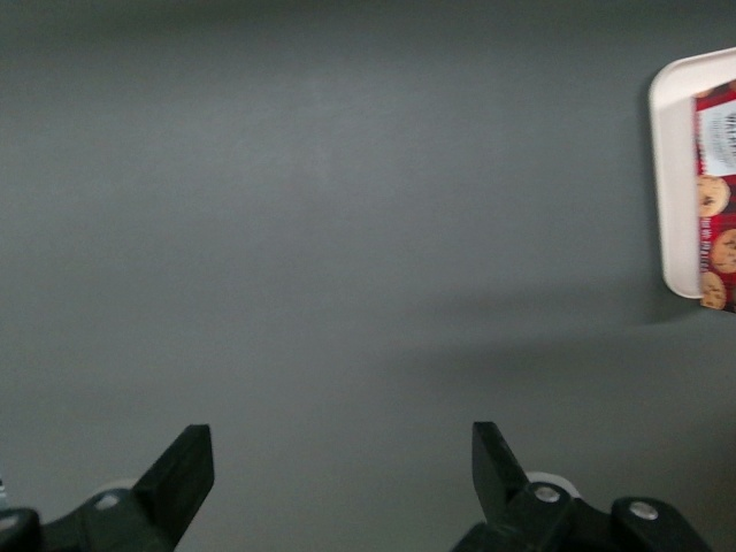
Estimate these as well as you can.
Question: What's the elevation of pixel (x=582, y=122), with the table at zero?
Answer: 0.0 cm

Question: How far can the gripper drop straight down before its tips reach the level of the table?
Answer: 39.8 cm

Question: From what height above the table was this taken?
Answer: 54.7 cm

